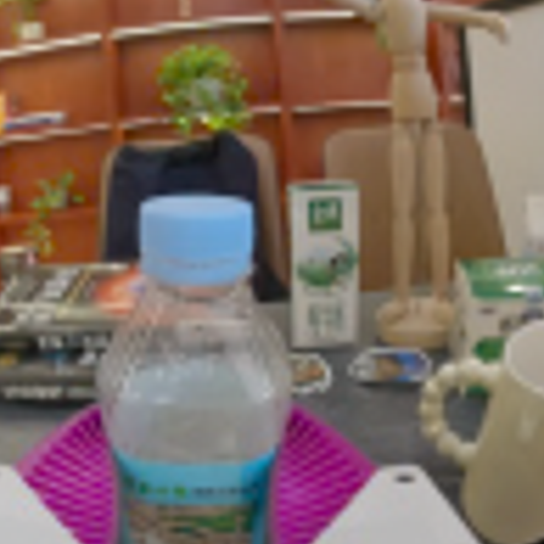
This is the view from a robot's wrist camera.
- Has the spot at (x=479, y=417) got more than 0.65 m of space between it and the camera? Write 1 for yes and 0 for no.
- 0
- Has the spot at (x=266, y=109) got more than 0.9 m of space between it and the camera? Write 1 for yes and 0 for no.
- 1
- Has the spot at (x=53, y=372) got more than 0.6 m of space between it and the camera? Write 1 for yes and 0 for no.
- 0
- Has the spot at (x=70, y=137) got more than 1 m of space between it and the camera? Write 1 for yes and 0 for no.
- 1
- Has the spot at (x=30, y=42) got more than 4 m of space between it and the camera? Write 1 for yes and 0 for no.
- 0
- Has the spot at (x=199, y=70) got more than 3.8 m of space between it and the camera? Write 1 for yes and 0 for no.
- 0
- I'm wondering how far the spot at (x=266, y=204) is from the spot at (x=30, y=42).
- 1.81 m
